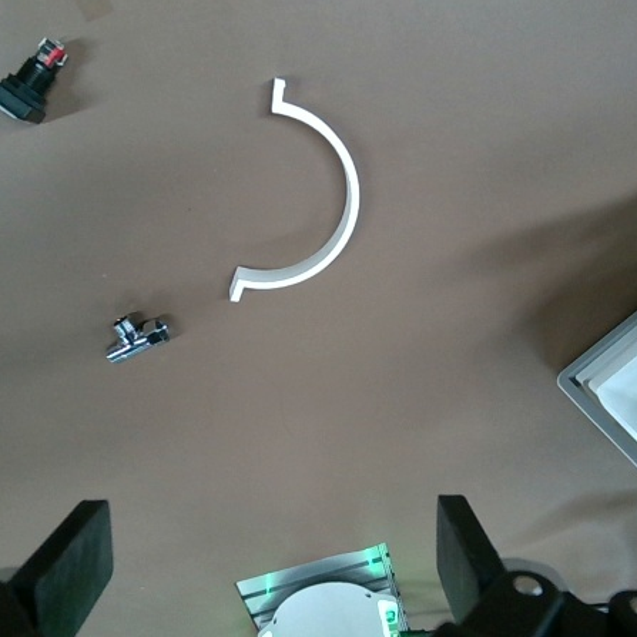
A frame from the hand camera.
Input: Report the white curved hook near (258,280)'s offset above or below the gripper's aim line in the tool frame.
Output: up by 5.1 cm
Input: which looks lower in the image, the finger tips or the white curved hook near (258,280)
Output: the finger tips
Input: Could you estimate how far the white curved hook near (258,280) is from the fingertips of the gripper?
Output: 35.1 cm
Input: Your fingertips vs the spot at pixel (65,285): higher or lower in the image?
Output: lower
